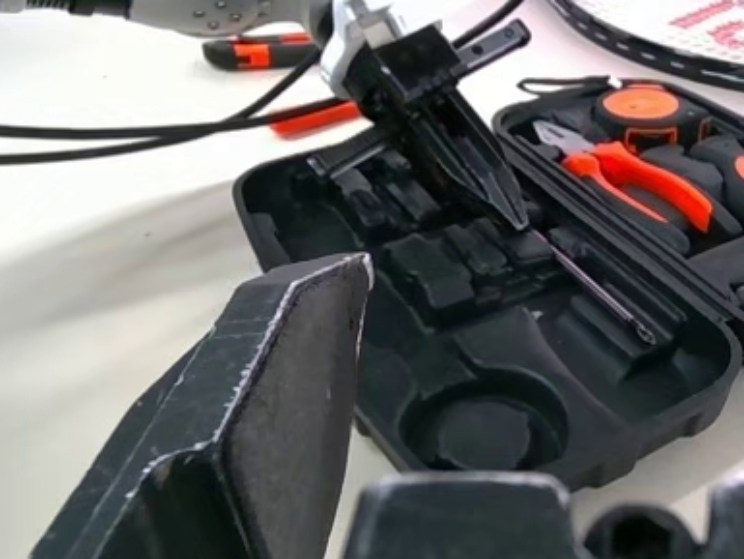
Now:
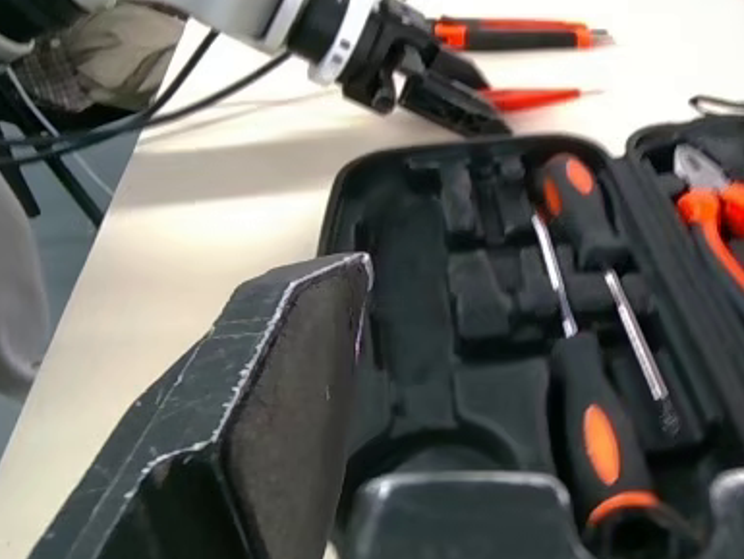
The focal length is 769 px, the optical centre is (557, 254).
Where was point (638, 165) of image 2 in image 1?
[514, 140]
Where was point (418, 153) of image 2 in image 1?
[298, 163]
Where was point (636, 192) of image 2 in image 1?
[525, 162]
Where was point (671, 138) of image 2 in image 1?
[526, 115]
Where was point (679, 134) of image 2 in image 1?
[530, 111]
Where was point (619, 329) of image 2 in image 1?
[565, 274]
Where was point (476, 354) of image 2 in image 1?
[447, 322]
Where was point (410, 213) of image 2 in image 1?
[306, 217]
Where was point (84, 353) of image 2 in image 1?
[10, 423]
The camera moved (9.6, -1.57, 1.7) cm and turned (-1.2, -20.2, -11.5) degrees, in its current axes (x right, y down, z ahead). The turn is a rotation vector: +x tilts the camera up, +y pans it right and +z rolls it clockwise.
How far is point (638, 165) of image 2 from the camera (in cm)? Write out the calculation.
Match in image 1: (514, 140)
Lens distortion: small
Corrected for the turn = (514, 140) rotated by (1.2, 20.2, 11.5) degrees = (818, 139)
Parallax in x = 818 − 638 = 180 px
Pixels from centre = 818 − 557 = 261 px
Depth = (focal length × move right − pixels from centre × move ahead) / parallax = (769 × 9.6 − 261 × 1.7) / 180 = (7382.4 − 443.7) / 180 = 6938.7 / 180 = 38.5 cm
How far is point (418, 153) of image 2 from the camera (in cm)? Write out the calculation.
Match in image 1: (298, 163)
Lens distortion: small
Corrected for the turn = (298, 163) rotated by (1.2, 20.2, 11.5) degrees = (600, 130)
Parallax in x = 600 − 418 = 182 px
Pixels from centre = 600 − 557 = 43 px
Depth = (focal length × move right − pixels from centre × move ahead) / parallax = (769 × 9.6 − 43 × 1.7) / 182 = (7382.4 − 73.1) / 182 = 7309.3 / 182 = 40.2 cm
